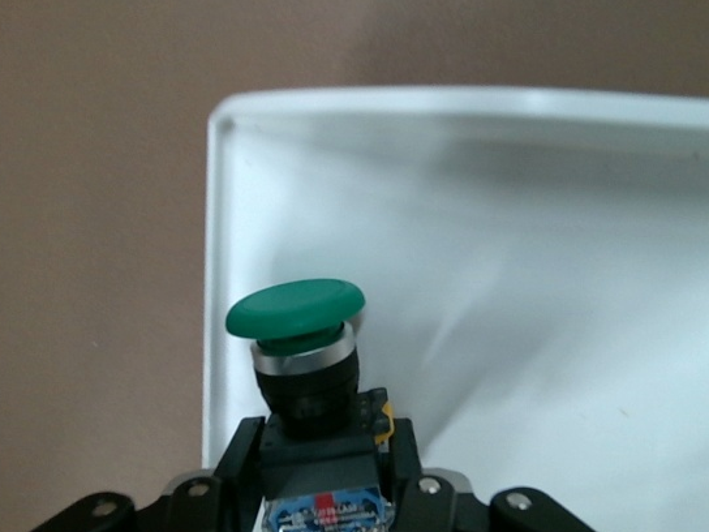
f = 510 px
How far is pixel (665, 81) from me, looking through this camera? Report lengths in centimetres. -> Around 21.7 centimetres.
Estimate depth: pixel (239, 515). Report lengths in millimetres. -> Around 126 millimetres.
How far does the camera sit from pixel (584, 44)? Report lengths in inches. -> Around 8.5 inches.
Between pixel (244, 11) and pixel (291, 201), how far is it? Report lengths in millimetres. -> Around 106 millimetres.
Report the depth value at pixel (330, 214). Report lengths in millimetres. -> Around 173 millimetres.
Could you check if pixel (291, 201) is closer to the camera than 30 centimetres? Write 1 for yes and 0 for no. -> 1
